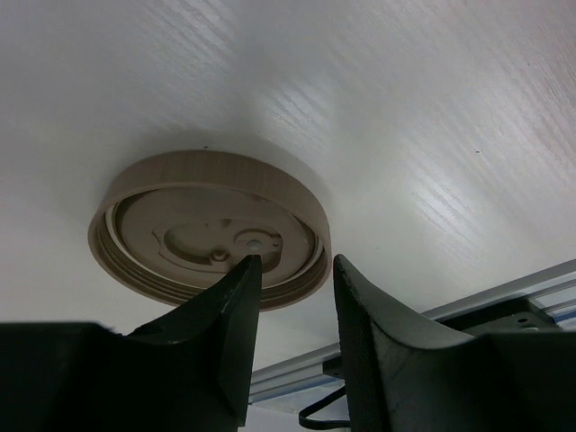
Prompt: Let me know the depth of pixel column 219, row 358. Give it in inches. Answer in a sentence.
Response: It's about 2.9 in away.

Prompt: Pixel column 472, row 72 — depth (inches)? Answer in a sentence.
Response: I'd say 4.4 in.

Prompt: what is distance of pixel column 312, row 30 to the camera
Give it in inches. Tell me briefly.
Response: Roughly 4.1 in.

